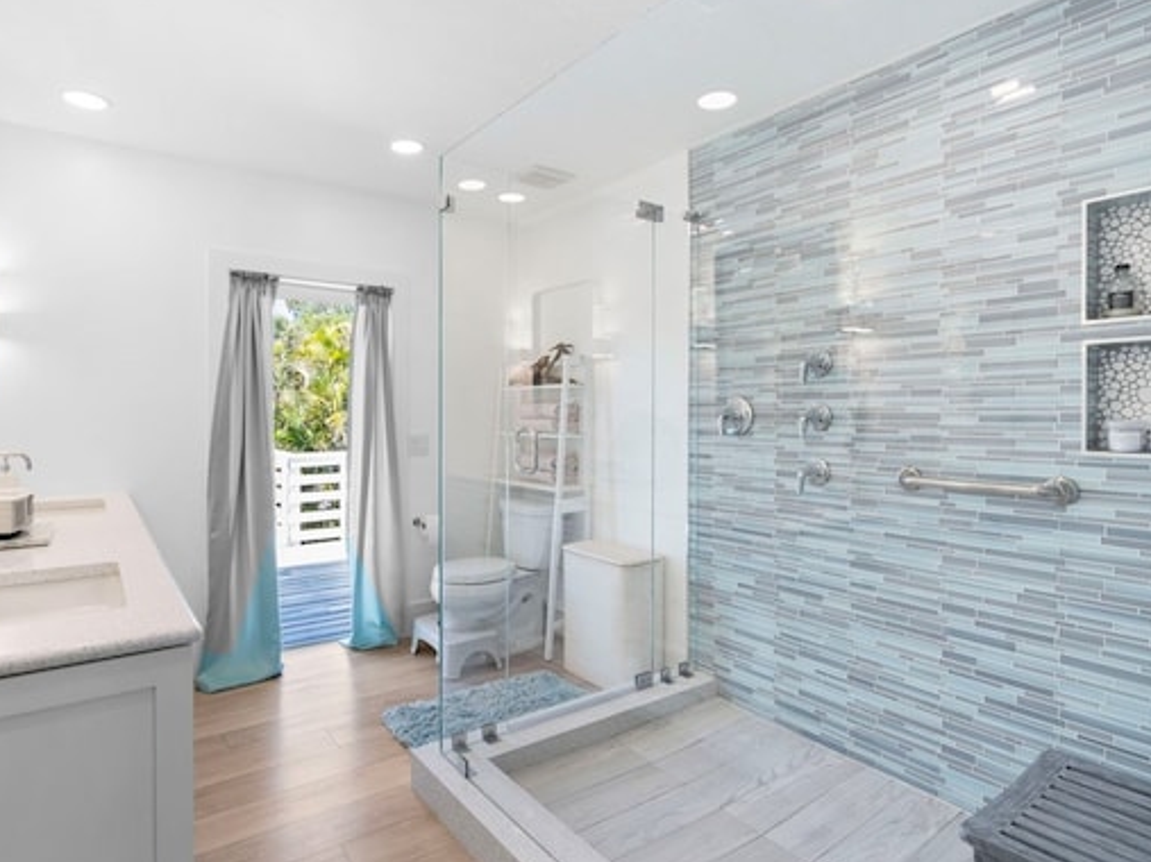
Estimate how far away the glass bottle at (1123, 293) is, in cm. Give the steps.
Endpoints: (1121, 263), (1121, 316)
Real span ≈ 14.0 cm
Span in the image = 316 - 263 = 53 px
Focal length ≈ 660 px
Depth = focal length · real span / span in the image = 660 · 14.0 / 53 = 174.3 cm
